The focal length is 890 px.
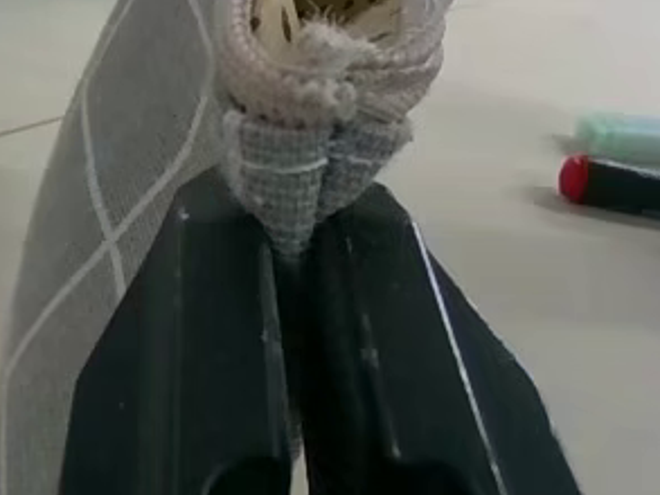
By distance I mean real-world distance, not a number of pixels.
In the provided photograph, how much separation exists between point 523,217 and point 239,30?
292 mm

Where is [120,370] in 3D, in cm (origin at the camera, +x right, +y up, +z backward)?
(-1.5, -0.9, -6.4)

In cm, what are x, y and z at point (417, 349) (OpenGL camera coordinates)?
(0.6, -0.7, -6.7)

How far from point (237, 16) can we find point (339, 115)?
0.046 feet

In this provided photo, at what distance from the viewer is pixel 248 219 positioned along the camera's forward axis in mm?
74

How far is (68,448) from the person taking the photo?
0.062m

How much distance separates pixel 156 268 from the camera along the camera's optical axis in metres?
0.069

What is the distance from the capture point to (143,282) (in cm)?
6.9

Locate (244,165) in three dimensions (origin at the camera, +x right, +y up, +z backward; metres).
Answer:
(-0.007, 0.007, -0.072)

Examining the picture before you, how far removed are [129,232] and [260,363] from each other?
60 millimetres

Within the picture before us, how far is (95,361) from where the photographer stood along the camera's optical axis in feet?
0.214

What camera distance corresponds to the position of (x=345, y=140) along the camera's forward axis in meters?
0.071

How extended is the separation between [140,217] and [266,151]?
0.169 ft

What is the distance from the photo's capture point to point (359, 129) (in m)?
0.071

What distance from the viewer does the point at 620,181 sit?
0.371m

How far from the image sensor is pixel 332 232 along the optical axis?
7.5cm
